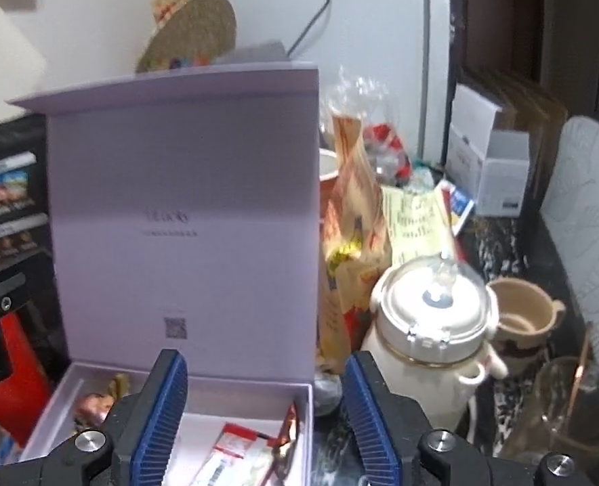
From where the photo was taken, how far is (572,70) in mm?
2498

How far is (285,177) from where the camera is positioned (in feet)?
0.96

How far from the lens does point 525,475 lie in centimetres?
7.2

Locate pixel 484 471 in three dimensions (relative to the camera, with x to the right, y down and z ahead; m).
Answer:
(0.040, 0.047, 0.072)

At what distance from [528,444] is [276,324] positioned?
8.54 inches

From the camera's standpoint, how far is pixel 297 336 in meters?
0.31

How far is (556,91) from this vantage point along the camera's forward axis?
2.80m

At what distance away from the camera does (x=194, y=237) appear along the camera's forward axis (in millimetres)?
303

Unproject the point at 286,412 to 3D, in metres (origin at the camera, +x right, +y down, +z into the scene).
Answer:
(-0.009, 0.146, 0.338)

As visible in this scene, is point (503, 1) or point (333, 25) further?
point (503, 1)

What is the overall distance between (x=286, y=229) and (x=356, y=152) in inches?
3.05

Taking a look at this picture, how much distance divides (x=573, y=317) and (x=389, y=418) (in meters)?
0.50

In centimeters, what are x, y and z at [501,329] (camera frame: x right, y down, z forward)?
(18.6, 7.8, 34.5)

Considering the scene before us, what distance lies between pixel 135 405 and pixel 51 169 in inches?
11.35

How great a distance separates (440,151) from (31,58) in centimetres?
80.4

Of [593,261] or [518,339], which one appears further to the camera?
[593,261]

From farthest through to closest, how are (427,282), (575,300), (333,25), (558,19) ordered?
(558,19) > (333,25) > (575,300) > (427,282)

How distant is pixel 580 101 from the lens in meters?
2.45

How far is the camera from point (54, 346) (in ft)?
1.15

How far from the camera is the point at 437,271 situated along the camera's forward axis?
0.28 m

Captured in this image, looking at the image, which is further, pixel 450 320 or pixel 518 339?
pixel 518 339

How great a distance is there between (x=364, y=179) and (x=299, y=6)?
0.69 m

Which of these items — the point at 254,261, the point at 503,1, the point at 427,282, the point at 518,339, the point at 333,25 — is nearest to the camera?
the point at 427,282
